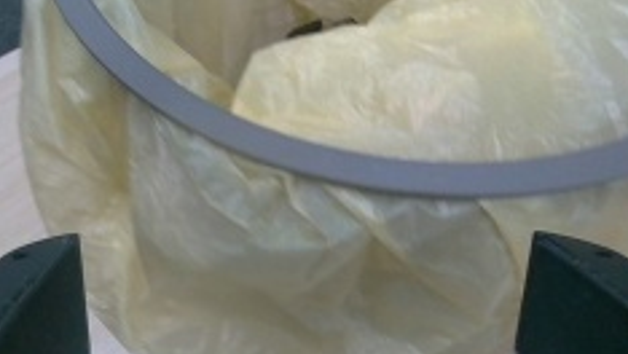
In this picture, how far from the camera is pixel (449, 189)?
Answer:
Approximately 12 cm
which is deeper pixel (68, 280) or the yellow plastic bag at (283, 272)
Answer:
The yellow plastic bag at (283, 272)
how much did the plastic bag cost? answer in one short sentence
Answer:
i can't tell what the bag cost from a photo.
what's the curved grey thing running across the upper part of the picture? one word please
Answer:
ring
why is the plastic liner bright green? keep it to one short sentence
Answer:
the liner isn't bright green, it's a pale yellow.
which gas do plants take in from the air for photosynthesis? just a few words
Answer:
carbon dioxide
